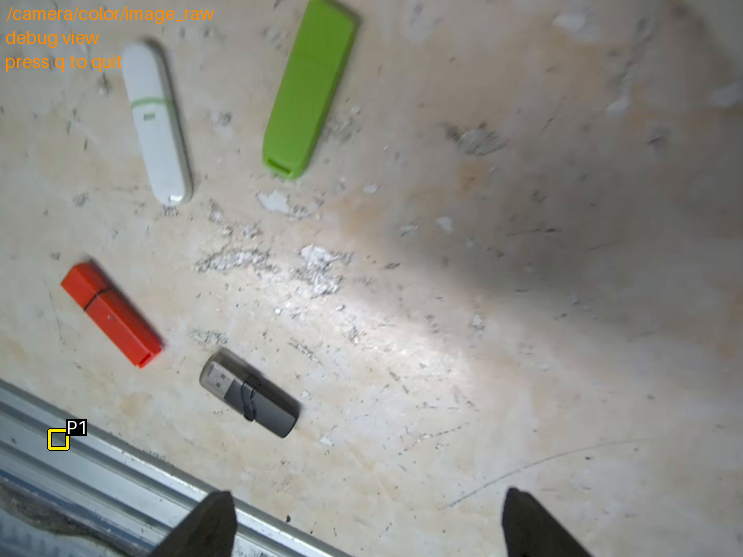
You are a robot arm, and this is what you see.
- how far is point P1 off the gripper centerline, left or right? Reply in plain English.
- Roughly 0.191 m to the left.
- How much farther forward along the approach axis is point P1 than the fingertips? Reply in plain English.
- Point P1 is 0.105 m ahead.
